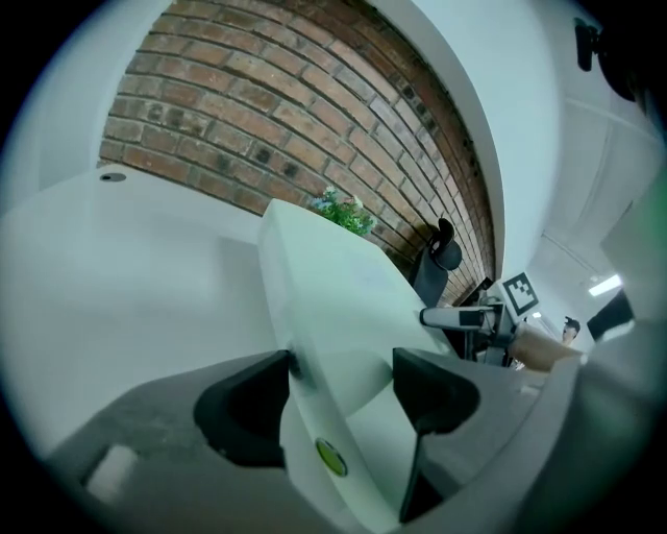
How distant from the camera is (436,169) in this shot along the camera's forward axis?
0.473 meters

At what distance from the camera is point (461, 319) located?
16.6cm

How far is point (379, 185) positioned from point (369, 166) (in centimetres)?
7.1

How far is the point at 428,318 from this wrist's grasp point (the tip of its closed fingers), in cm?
13.2

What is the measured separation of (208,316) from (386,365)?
196mm

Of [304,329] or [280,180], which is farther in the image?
[280,180]

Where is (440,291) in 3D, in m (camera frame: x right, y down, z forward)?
(0.533, 0.105, 0.729)

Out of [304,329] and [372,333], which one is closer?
[304,329]

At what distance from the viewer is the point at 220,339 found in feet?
0.479

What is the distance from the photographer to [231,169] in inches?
11.98

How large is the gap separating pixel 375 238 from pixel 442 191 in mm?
359

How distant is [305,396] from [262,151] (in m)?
0.459

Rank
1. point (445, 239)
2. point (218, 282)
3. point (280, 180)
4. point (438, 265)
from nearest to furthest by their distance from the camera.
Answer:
point (218, 282) < point (280, 180) < point (445, 239) < point (438, 265)

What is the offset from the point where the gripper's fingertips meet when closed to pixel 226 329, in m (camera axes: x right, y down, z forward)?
(-0.140, 0.016, 0.049)

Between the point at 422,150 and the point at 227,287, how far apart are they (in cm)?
65.7

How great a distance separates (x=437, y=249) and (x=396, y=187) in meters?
0.264

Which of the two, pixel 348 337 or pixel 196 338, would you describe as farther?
pixel 196 338

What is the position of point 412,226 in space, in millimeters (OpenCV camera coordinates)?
(313, -186, 610)

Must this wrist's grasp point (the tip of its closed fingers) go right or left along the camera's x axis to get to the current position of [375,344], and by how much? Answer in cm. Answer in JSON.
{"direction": "right", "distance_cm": 1.8}

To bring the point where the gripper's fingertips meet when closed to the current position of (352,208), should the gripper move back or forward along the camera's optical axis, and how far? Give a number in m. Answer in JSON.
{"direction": "forward", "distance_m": 0.266}

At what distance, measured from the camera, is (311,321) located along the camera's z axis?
0.087 m

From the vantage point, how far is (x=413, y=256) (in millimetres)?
725

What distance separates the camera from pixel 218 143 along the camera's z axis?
10.03 inches

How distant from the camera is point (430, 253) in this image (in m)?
0.531

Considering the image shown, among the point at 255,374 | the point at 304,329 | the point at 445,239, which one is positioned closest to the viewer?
the point at 255,374

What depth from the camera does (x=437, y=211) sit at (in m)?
0.600

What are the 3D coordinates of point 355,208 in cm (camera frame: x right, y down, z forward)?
(4.6, -15.8, 37.6)
